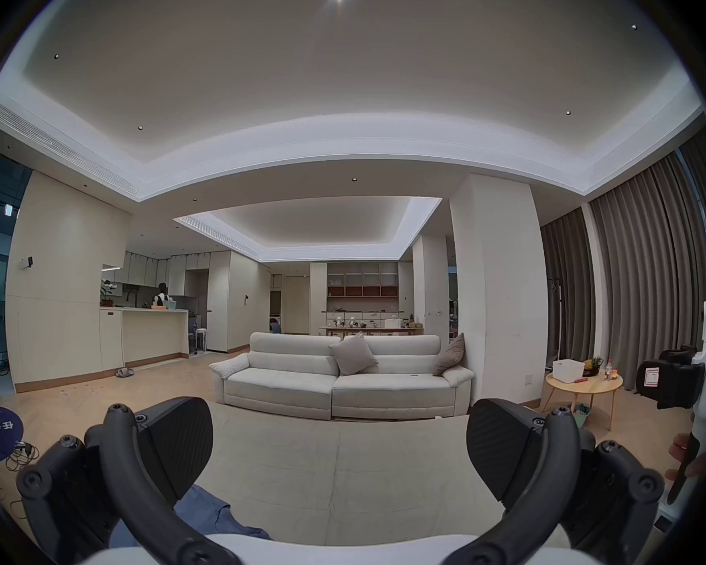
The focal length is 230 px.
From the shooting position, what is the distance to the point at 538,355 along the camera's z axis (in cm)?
168.7

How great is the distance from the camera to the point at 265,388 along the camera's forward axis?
1.931 m

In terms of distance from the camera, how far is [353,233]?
485.9cm

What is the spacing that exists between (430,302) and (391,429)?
3114 millimetres

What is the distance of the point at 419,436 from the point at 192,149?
10.265ft

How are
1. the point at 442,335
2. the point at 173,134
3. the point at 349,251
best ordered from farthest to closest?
1. the point at 349,251
2. the point at 442,335
3. the point at 173,134

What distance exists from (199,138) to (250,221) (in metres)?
2.306

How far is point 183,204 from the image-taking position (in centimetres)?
231.0

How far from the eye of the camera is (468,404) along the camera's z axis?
5.816 feet

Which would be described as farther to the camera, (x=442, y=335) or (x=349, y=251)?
(x=349, y=251)

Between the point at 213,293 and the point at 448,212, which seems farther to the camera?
the point at 213,293

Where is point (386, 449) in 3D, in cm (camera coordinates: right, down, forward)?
(14.7, 68.8, 77.2)

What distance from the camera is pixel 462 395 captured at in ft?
5.877

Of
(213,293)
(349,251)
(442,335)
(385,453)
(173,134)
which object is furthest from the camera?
(349,251)

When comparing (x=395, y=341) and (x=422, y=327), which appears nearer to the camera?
(x=395, y=341)

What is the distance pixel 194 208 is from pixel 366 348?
2.870m

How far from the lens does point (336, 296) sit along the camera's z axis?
5.874 meters

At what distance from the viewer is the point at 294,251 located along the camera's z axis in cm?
591.1

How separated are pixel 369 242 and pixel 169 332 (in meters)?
4.773

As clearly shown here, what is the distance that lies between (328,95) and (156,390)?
11.859 feet

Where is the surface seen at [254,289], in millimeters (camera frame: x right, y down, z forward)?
(-2754, 180, 5978)

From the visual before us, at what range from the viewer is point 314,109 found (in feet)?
5.317

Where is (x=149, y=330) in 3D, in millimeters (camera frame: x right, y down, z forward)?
(-3423, 781, 2752)
